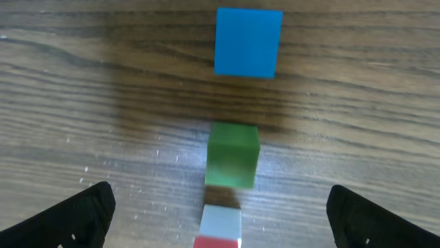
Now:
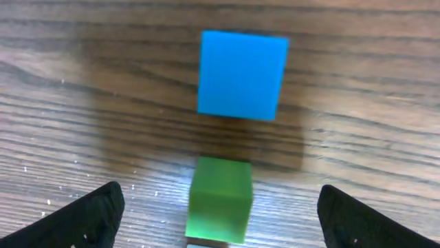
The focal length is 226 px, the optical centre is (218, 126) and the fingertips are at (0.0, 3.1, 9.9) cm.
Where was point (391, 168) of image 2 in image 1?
[378, 126]
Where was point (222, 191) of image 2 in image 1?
[234, 142]
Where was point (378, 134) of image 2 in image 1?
[364, 96]
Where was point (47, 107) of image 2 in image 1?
[88, 84]
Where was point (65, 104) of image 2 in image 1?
[103, 81]
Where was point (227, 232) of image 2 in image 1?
[240, 178]
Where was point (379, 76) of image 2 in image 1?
[361, 45]
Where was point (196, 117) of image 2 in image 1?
[211, 87]
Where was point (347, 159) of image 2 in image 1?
[340, 120]
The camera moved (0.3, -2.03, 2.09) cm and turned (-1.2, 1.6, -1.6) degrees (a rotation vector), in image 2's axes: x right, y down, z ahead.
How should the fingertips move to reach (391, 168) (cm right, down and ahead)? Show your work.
In image 1: (378, 126)
Lens distortion: small
Corrected for the turn = (378, 126) rotated by (1.2, -1.6, 1.6) degrees = (369, 126)
Parallax in y = 126 - 168 = -42 px
Pixels from centre = 126 - 126 = 0 px
Depth = (focal length * move down - pixels from centre * move ahead) / parallax = (226 * (-2.03) - 0 * 2.09) / (-42) = (-458.78 - 0) / (-42) = -458.78 / (-42) = 10.9 cm
Right of the camera = (x - centre x) * depth / focal length = (391 - 218) * 10.9 / 226 = 8.3 cm
Down from the camera = (y - centre y) * depth / focal length = (168 - 126) * 10.9 / 226 = 2.0 cm
From the fingertips = (right, down, depth) - fingertips = (8.3, 2.0, 10.9) - (0.0, 3.1, 9.9) = (8.3, -1.1, 1.0) cm
Between the fingers? no
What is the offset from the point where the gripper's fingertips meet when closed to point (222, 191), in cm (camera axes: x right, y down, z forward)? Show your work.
In image 1: (234, 142)
Lens distortion: small
Corrected for the turn = (234, 142) rotated by (1.2, -1.6, 1.6) degrees = (227, 138)
Parallax in y = 138 - 191 = -53 px
Pixels from centre = 138 - 126 = 12 px
Depth = (focal length * move down - pixels from centre * move ahead) / parallax = (226 * (-2.03) - 12 * 2.09) / (-53) = (-458.78 - 25.08) / (-53) = -483.86 / (-53) = 9.1 cm
Right of the camera = (x - centre x) * depth / focal length = (222 - 218) * 9.1 / 226 = 0.2 cm
Down from the camera = (y - centre y) * depth / focal length = (191 - 126) * 9.1 / 226 = 2.6 cm
From the fingertips = (right, down, depth) - fingertips = (0.2, 2.6, 9.1) - (0.0, 3.1, 9.9) = (0.2, -0.5, -0.8) cm
Between the fingers? yes
